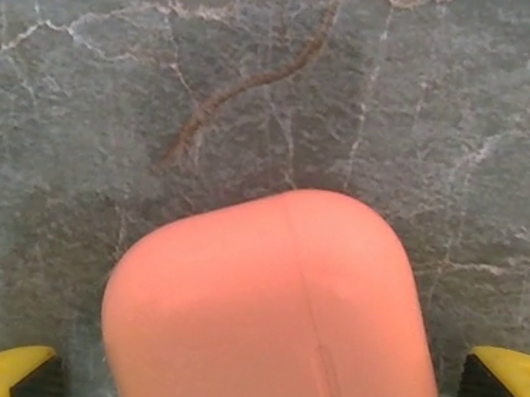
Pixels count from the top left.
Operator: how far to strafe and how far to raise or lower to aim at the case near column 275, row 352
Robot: Needs 0.1 inches to the right and 0.7 inches up to point at the case near column 275, row 352.
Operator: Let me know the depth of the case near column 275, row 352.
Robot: Around 3.0 inches.
